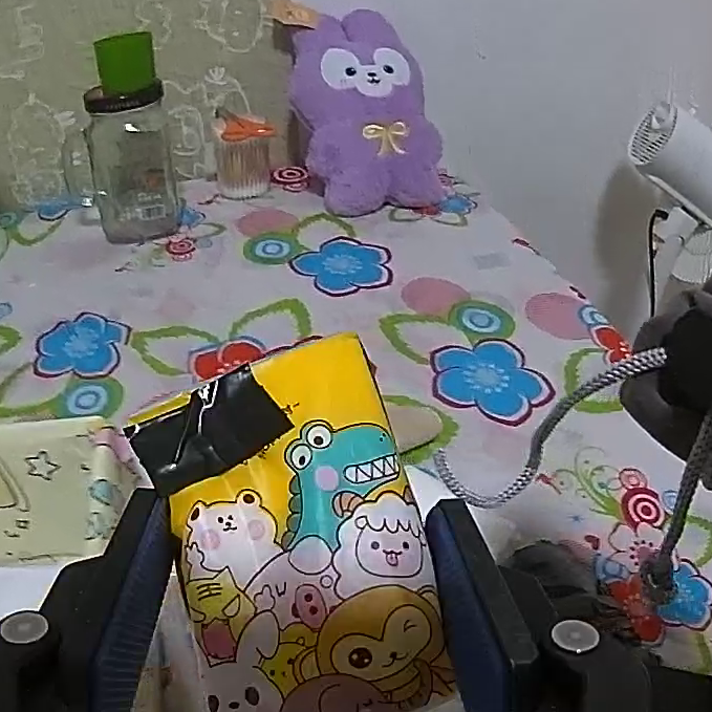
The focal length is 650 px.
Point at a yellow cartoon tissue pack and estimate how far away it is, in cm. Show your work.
Location: (299, 543)
Edges: (180, 585), (424, 530)
Size in the image = √((424 - 180)² + (585 - 530)²) = 250 px
True size ≈ 4.4 cm
Distance from the camera = focal length × true size / size in the image = 650 × 4.4 / 250 = 11.4 cm
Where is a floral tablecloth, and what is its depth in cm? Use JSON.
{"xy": [341, 271], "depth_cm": 51.9}
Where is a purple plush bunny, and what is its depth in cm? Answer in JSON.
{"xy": [369, 124], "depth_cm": 57.6}
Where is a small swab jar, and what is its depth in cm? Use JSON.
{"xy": [243, 160], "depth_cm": 62.1}
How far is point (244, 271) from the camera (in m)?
0.526
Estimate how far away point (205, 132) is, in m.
0.677
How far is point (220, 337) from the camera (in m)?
0.454
